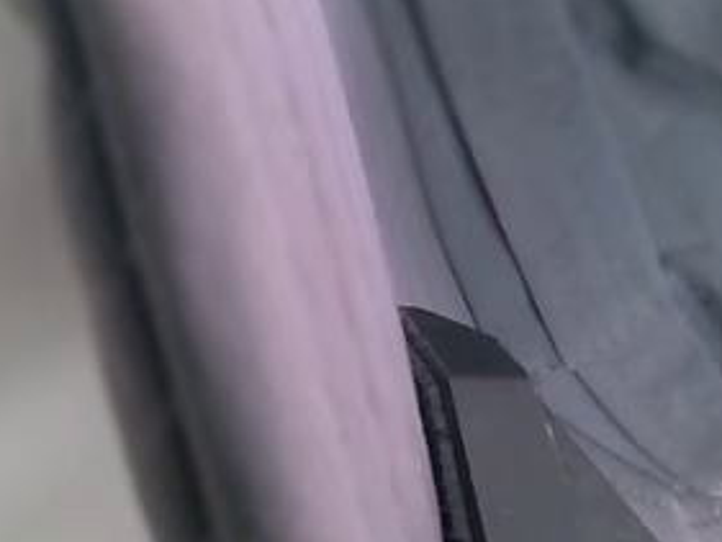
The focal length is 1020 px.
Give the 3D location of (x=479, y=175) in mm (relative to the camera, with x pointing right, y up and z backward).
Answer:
(12, 10, -112)

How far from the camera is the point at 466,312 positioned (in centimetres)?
11.4

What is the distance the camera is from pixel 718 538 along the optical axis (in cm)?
13.1

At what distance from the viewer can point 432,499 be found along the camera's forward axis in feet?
0.221

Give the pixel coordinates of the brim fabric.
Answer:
(253, 384)

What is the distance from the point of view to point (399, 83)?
10.8 centimetres

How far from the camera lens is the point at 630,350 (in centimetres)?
12.2

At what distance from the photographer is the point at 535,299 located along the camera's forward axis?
115mm

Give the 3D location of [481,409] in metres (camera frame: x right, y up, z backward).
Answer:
(0.008, -0.010, -0.072)

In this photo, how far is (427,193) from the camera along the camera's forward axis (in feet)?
0.363

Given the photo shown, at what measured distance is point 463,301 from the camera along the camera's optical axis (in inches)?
4.45
